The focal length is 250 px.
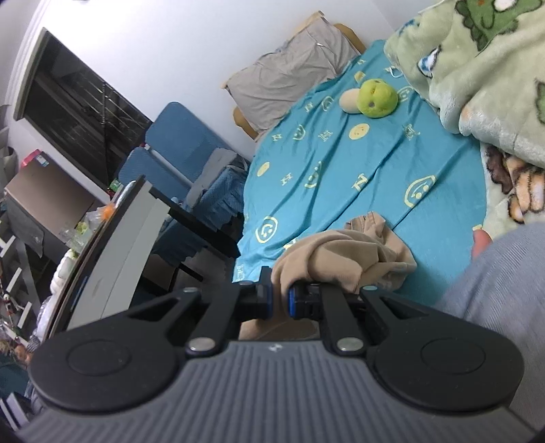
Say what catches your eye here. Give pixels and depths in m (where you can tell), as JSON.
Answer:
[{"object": "green-and-beige plush toy", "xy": [373, 97], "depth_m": 0.588}, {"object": "bunched green fleece blanket", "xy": [477, 68]}, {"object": "turquoise sheet", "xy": [341, 163], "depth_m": 0.607}]

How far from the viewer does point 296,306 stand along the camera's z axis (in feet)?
0.316

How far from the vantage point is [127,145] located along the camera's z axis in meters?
1.596

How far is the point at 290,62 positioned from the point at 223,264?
1.243m

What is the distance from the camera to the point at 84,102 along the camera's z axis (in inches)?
53.69

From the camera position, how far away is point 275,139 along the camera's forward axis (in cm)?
103.1

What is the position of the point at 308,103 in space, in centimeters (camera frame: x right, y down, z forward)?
(13.4, -47.4, 101.7)

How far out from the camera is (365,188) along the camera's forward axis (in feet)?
1.616

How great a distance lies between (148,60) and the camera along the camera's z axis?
119.3cm

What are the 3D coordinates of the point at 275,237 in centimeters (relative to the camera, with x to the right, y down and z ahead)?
(-0.4, 5.6, 60.0)

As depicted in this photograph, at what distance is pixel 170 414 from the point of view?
0.034m

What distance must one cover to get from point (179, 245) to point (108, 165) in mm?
997

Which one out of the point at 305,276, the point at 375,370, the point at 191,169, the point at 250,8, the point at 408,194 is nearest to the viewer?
the point at 375,370

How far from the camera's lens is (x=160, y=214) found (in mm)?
959

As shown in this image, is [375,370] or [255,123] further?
[255,123]

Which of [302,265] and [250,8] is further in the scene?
[250,8]

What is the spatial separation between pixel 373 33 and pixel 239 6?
78.5 cm

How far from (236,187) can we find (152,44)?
3.412ft
